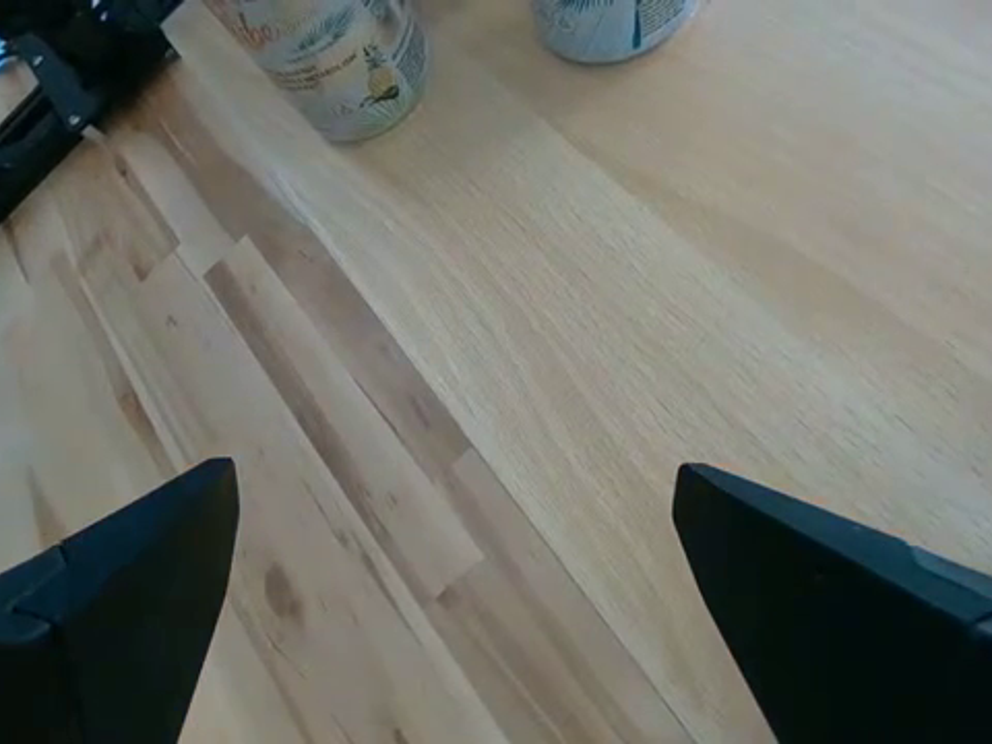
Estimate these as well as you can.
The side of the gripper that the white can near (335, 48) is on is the left.
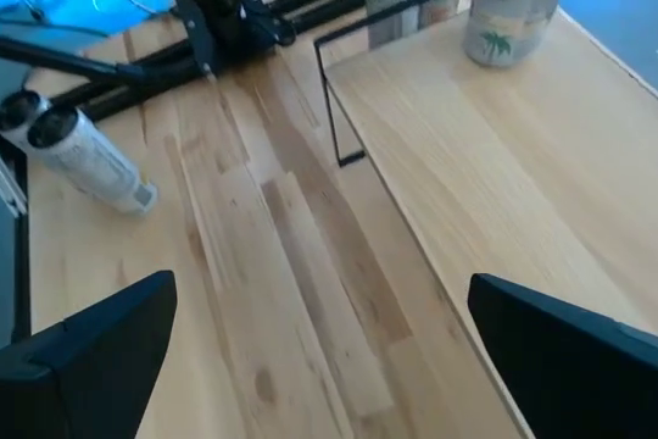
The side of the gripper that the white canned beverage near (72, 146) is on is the left.
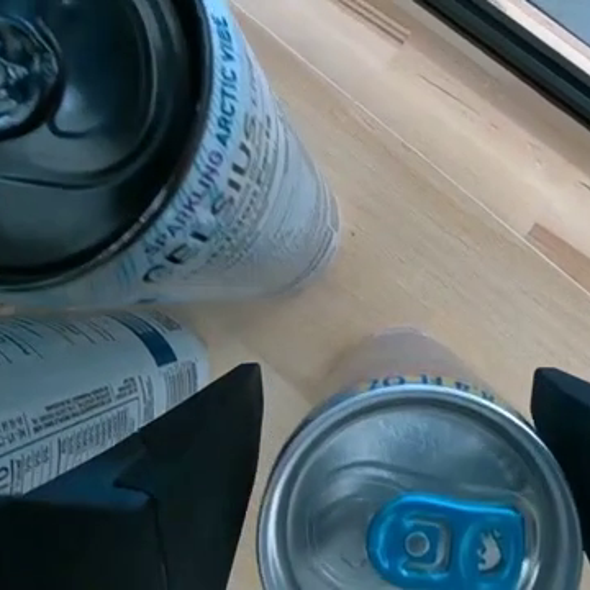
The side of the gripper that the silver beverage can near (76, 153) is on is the left.
